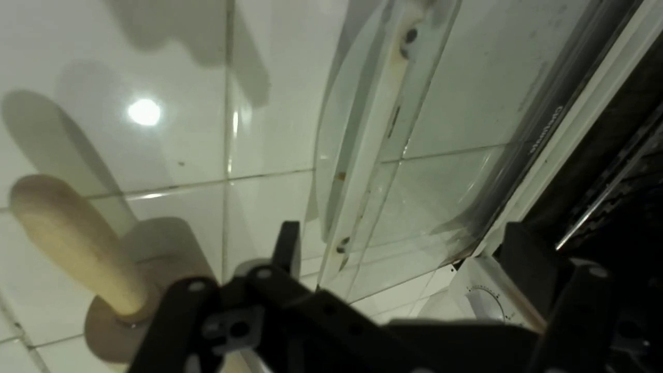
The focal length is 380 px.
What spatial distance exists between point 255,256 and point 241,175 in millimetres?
74

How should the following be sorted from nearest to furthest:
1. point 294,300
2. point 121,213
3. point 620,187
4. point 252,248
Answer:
1. point 294,300
2. point 121,213
3. point 252,248
4. point 620,187

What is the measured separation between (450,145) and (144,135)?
19.2cm

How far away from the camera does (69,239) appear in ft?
0.450

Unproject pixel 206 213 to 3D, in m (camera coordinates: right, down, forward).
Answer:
(-0.070, 0.014, 0.212)

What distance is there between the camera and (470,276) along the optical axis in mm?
356

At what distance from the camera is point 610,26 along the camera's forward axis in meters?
0.249

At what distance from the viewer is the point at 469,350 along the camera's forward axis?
0.086 metres

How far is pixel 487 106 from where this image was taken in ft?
0.834

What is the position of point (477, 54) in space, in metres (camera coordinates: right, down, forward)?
(0.083, -0.077, 0.219)

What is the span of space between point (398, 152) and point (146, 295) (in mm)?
164

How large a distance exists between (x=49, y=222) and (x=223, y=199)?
0.287ft

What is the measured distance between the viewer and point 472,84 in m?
0.234

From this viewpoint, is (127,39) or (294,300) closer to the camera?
(294,300)

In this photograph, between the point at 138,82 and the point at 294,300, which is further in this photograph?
the point at 138,82

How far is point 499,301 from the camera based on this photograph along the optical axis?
1.079ft

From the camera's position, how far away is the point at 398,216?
0.297m

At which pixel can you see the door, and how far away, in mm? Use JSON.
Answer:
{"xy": [450, 145], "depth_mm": 265}
